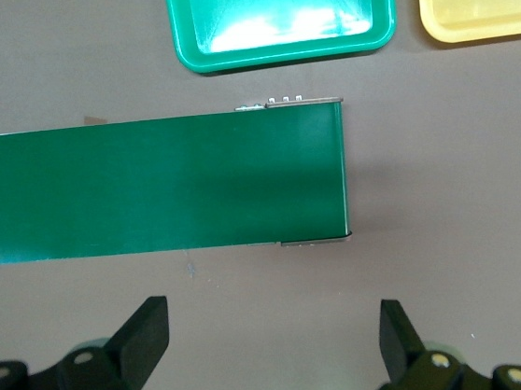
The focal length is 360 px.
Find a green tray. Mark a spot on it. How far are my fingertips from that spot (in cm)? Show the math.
Where the fingertips would meet: pixel (277, 308), depth ≈ 16.4 cm
Green tray: pixel (246, 7), depth ≈ 42.3 cm
Forward = object depth - fingertip depth = 42.3 - 16.4 = 25.9 cm
Right of the fingertips ≈ -5.4 cm
Down from the fingertips ≈ -25.9 cm
Total distance = √(forward² + right² + down²) = √(25.9² + (-5.4)² + (-25.9)²) = 37.0 cm
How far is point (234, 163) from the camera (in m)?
0.39
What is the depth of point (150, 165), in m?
0.39
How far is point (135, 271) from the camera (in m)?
0.50
